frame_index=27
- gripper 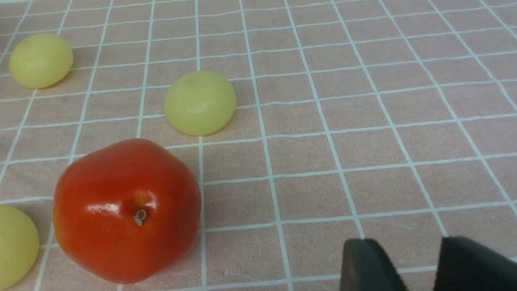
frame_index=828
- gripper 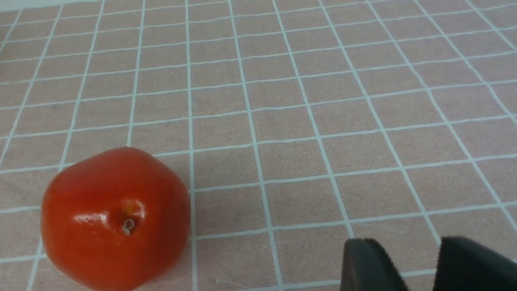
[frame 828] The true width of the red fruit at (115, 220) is 0.08 m.
